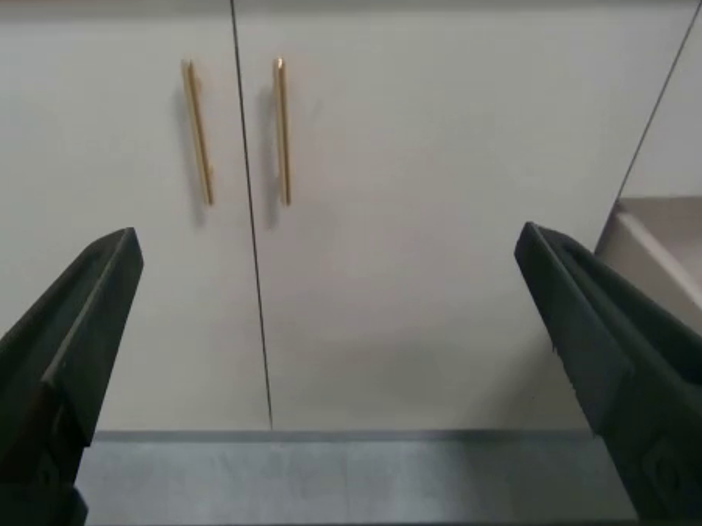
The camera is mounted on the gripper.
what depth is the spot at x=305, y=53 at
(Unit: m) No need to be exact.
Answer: 0.46 m or so.
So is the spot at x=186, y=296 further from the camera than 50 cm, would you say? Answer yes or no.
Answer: yes
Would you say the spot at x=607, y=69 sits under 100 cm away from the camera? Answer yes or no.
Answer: yes
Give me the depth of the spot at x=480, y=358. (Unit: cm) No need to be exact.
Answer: That's 75 cm.
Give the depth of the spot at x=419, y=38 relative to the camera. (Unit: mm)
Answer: 461 mm from the camera.
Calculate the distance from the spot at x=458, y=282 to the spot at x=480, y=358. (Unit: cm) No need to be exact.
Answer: That's roughly 16 cm.
